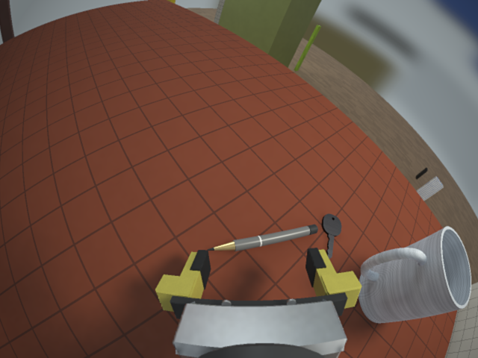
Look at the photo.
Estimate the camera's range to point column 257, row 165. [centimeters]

Around 24.8 centimeters

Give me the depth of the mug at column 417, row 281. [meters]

Around 0.117 meters

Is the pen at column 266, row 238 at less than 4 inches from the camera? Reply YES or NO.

NO

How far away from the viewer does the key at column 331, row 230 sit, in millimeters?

Around 218 millimeters

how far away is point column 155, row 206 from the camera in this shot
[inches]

Around 7.4 inches

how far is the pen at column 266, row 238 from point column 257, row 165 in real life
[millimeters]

Around 94 millimeters

